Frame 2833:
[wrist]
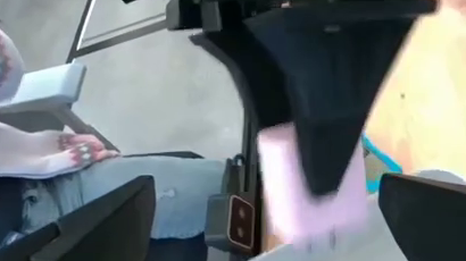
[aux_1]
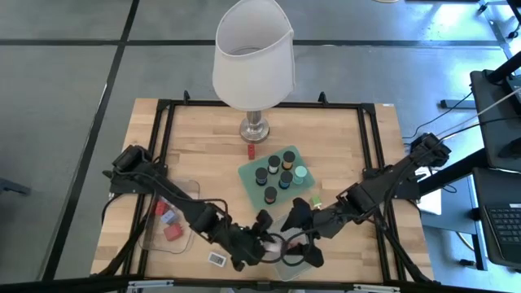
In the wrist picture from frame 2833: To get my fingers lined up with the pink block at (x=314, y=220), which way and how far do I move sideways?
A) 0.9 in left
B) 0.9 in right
B
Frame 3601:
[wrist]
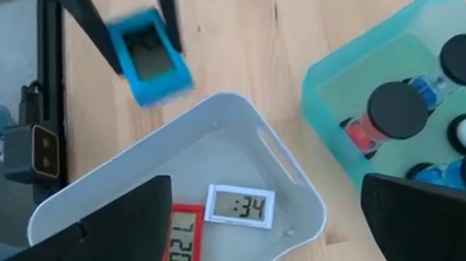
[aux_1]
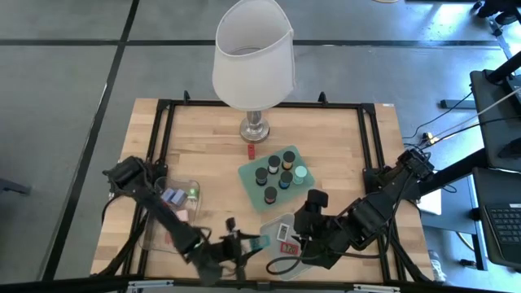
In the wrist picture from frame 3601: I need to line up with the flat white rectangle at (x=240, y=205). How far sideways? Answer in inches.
0.3 in left.
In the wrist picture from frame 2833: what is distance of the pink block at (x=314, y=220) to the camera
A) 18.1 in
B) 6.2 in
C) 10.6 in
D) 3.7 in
B
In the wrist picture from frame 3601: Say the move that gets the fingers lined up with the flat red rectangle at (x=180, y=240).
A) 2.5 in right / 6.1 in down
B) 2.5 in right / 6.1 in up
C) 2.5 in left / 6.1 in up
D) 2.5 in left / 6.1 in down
D
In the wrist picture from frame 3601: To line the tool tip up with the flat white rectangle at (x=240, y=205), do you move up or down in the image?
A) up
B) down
B
